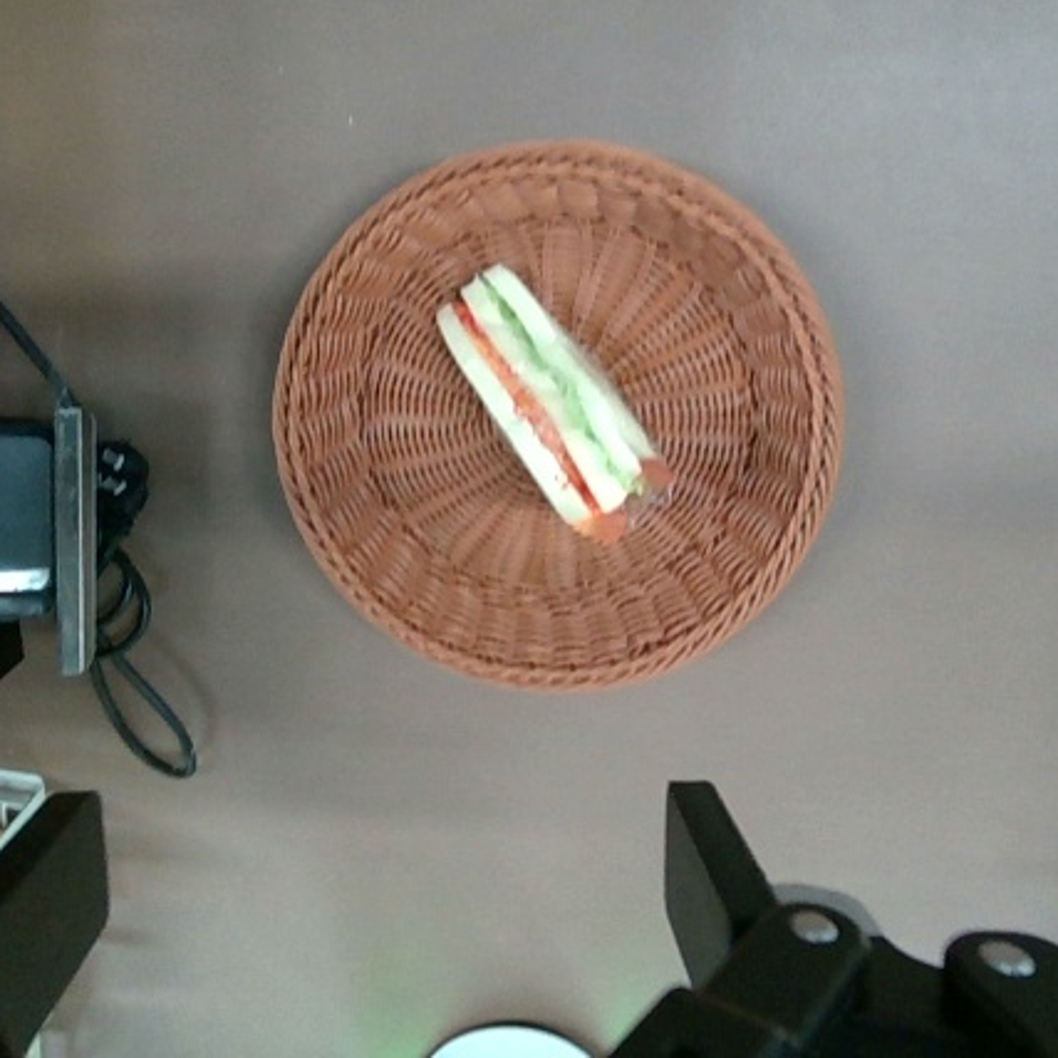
| the sandwich vs the round reddish-brown wicker basket closest | sandwich |
| true width of the round reddish-brown wicker basket (centimeters) | 29.1 |
